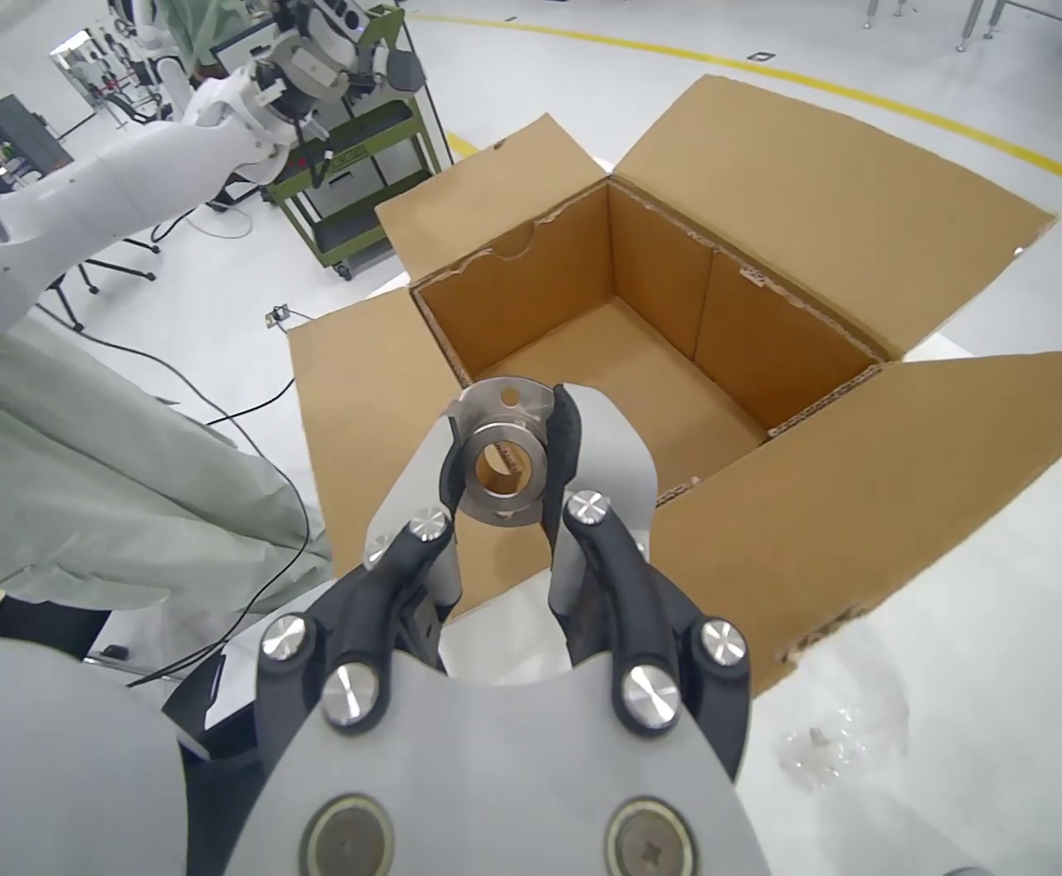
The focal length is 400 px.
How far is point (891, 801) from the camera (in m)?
0.229
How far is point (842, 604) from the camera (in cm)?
17.1
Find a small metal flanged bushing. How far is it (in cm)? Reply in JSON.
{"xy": [499, 411], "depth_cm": 13.2}
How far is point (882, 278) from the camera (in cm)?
22.2
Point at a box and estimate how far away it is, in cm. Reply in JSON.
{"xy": [747, 284], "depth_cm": 28.3}
